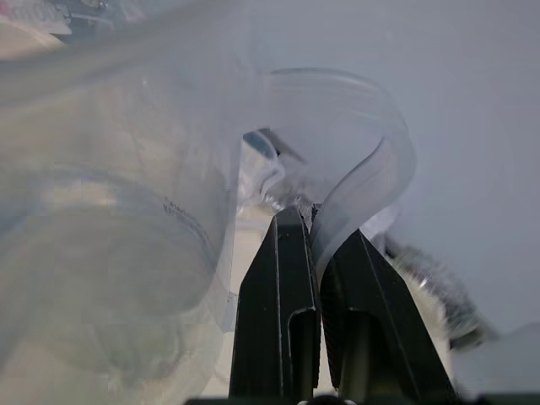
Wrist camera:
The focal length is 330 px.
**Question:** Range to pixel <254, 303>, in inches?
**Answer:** 2.4 in, roughly.

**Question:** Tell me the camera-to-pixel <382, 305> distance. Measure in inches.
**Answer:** Estimated at 2.4 in.

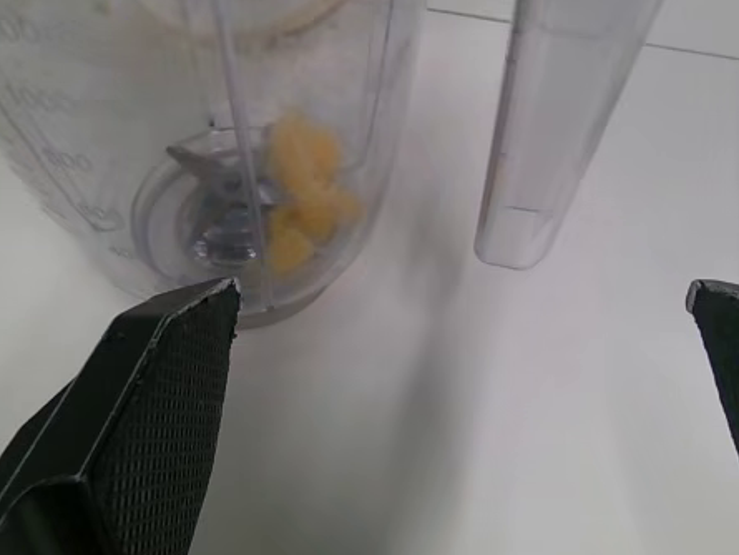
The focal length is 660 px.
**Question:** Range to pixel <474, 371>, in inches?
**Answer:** 8.1 in, roughly.

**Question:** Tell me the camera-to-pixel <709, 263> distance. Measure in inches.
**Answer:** Estimated at 9.5 in.

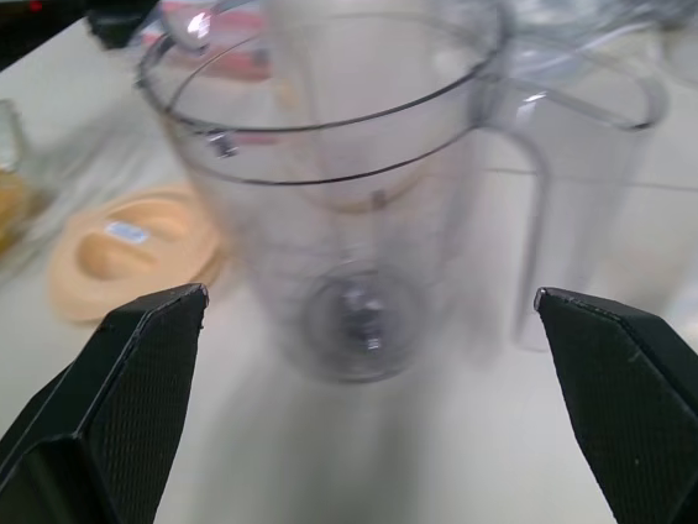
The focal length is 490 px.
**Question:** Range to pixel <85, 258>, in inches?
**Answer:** 13.0 in, roughly.

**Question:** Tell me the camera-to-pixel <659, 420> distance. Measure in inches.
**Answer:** Estimated at 2.6 in.

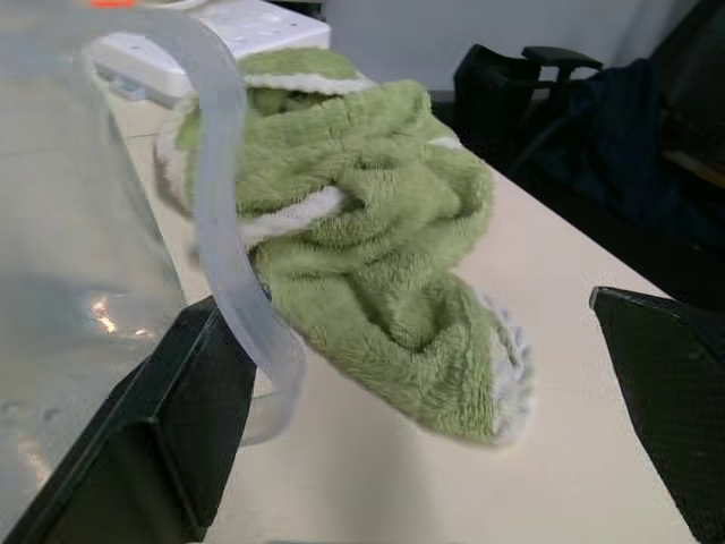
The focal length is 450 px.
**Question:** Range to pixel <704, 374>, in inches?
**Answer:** 2.6 in, roughly.

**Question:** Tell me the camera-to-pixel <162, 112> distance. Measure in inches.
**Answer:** Estimated at 10.9 in.

